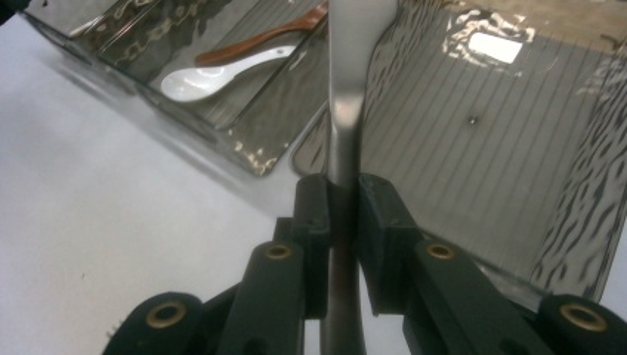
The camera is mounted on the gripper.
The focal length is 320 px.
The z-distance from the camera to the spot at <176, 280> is 9.6 inches.
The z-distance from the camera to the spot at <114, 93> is 13.6 inches.
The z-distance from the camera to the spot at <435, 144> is 10.0 inches.
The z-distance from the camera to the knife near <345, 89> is 3.3 inches.
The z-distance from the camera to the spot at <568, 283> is 6.5 inches.
